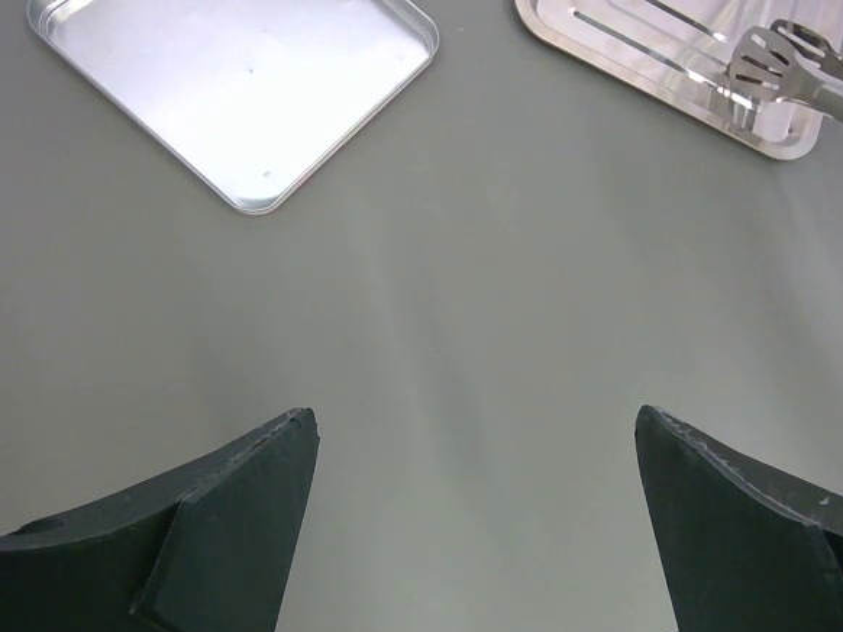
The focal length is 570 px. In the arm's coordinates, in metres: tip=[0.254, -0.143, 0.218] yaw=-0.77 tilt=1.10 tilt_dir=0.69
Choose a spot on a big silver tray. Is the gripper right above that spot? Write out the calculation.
Big silver tray: at (664, 47)
Going straight down, the gripper lands at: (405, 452)
Error right in the image ≈ 0.188 m
Error up in the image ≈ 0.308 m
Image right, in the arm's axes = (cos(yaw), sin(yaw)) = (cos(-0.77), sin(-0.77)) = (0.718, -0.696)
Image up, in the arm's axes = (-sin(yaw), cos(yaw)) = (0.696, 0.718)
Move = error right × image right + error up × image up = 0.188 × (0.718, -0.696) + 0.308 × (0.696, 0.718) = (0.349, 0.090) m
New position = tip + move = (0.254, -0.143) + (0.349, 0.090) = (0.603, -0.053) m
Distance to move = √(0.349² + 0.090²) = 0.360 m
Lined up (within 0.02 m)? 0.360 ≥ 0.02, so no
